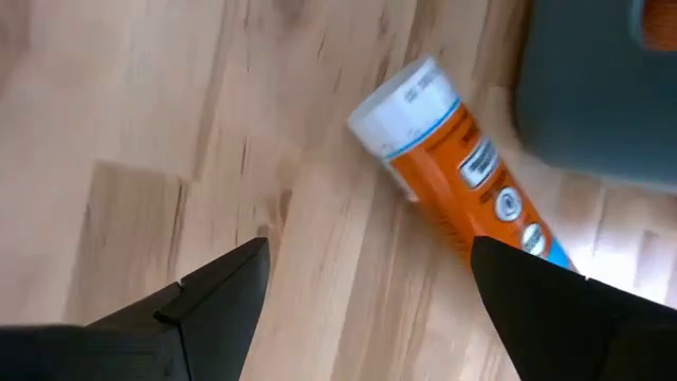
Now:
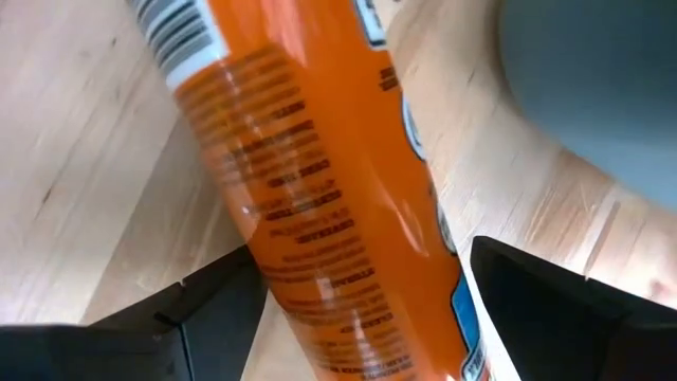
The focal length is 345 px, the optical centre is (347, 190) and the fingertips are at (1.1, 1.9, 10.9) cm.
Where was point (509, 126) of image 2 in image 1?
[533, 163]
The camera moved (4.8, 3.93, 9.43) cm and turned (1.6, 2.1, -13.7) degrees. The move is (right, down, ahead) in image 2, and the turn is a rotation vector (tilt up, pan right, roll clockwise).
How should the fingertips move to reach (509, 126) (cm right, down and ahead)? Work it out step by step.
Same point in image 1: (533, 163)
Lens distortion: small
With the camera's turn undone = (533, 163) rotated by (-1.6, -2.1, 13.7) degrees = (517, 215)
Shift in y = 215 - 126 = 89 px
Pixels from centre = 215 - 190 = 25 px
Depth = (focal length * move down - pixels from centre * move ahead) / shift = (345 * 3.93 - 25 * 9.43) / 89 = (1355.85 - 235.75) / 89 = 1120.1 / 89 = 12.6 cm
Right of the camera = (x - centre x) * depth / focal length = (509 - 347) * 12.6 / 345 = 5.9 cm
Down from the camera = (y - centre y) * depth / focal length = (126 - 190) * 12.6 / 345 = -2.3 cm
Offset = (right, down, depth) - fingertips = (5.9, -2.3, 12.6) - (1.1, 1.9, 10.9) = (4.8, -4.2, 1.7) cm
Between the fingers? no
